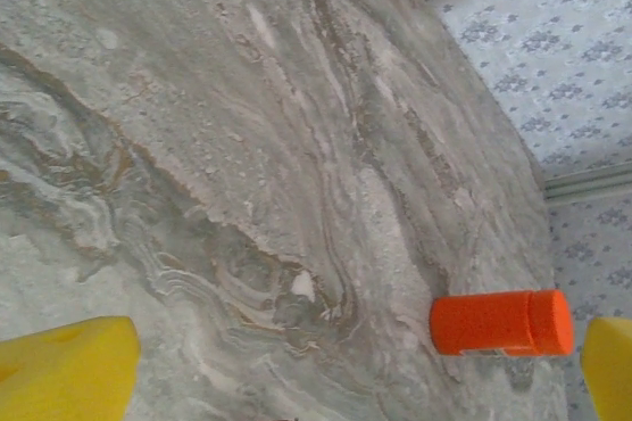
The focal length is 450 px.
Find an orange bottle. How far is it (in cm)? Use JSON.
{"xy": [527, 322], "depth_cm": 35.0}
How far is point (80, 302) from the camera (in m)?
0.184
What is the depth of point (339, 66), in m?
0.379
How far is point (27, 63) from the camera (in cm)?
18.8
